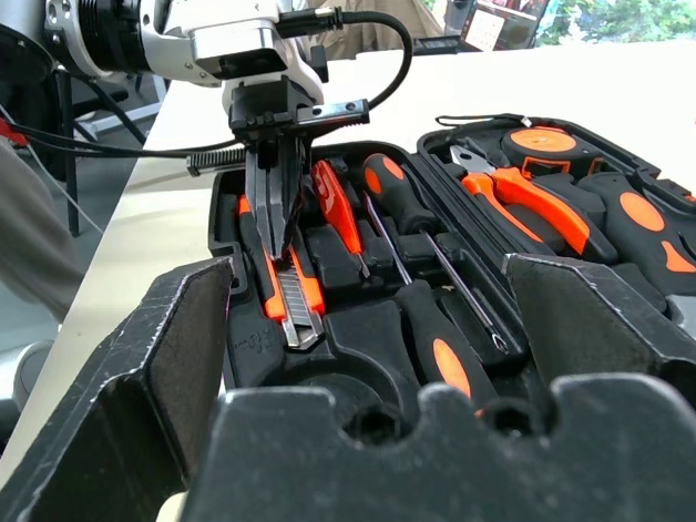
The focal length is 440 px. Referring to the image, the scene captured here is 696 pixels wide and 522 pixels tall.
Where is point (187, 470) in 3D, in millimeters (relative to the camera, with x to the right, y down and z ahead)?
(-24, 32, 65)

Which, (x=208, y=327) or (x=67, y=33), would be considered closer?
(x=208, y=327)

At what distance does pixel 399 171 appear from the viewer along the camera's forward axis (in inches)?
11.72

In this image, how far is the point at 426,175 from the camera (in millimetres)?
290

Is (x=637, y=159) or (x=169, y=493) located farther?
(x=637, y=159)

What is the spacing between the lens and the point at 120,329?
65 millimetres

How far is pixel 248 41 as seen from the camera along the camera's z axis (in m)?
0.19

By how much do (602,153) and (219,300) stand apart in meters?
0.31

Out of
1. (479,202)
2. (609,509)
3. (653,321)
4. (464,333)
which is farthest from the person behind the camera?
(479,202)

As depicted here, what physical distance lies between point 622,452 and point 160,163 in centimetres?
43.7

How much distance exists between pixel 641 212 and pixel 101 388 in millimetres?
287

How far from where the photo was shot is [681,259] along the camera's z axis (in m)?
0.22

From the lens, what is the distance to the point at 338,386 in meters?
0.19

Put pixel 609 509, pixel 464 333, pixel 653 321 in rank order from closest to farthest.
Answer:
pixel 609 509 < pixel 653 321 < pixel 464 333

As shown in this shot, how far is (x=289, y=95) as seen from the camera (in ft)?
0.78

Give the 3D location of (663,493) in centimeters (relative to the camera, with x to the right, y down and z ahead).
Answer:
(2.9, 2.1, 3.9)

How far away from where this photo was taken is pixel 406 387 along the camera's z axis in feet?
0.58

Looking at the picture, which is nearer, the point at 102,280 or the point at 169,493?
the point at 169,493

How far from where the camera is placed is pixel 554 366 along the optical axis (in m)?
0.08

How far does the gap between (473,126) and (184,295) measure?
323 mm

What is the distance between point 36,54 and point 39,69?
0.041 feet

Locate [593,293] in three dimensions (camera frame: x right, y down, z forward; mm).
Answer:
(40, 5, 70)

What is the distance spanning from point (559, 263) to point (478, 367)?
0.12m
